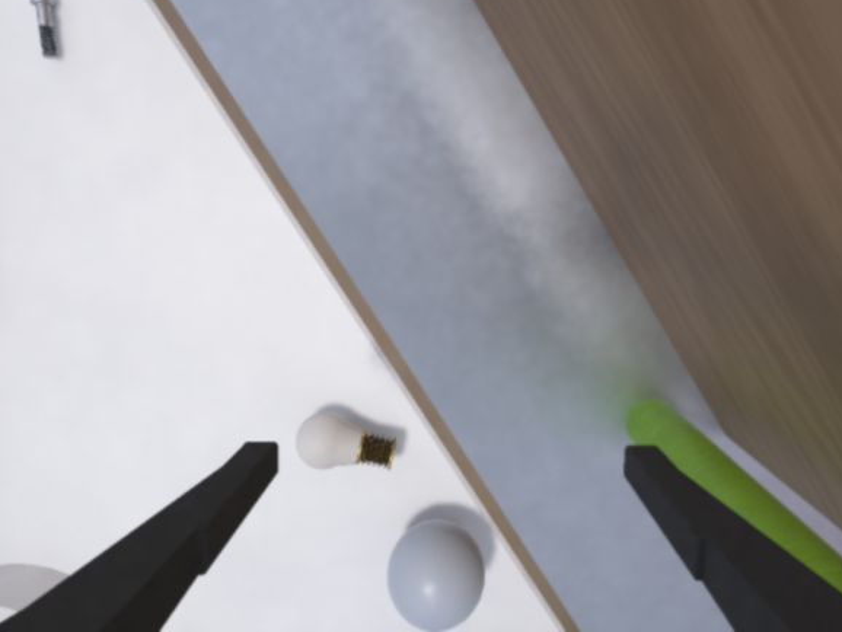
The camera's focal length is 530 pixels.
Question: sideways offset the bolt vs gripper
Answer in a sentence.
Answer: The TCP must translate sideways to align with the bolt, by 6.0 in left.

Question: Tell me how far the end effector's fingertips are from the bulb. Answer in a sentence.
Answer: From the end effector fingertips to the bulb it is 3.4 in.

Question: Do I correct left or right to get aligned with the surface at (8, 468)? Answer in a sentence.
Answer: To center on the surface at (8, 468), the arm must translate left.

Question: How much approach distance remains between the fingertips and the bolt? Answer in a sentence.
Answer: Only counting the approach direction, the bolt is forward of the fingertip plane by 3.1 in.

Question: Is the ball at a distance of less than 1 in from the tips of the gripper fingers?
Answer: Nope

Question: How far forward is the surface at (8, 468), measured from the fingertips along where the gripper points? Answer in a sentence.
Answer: Along the tool axis, the surface at (8, 468) sits beyond the tool tip by 3.5 in.

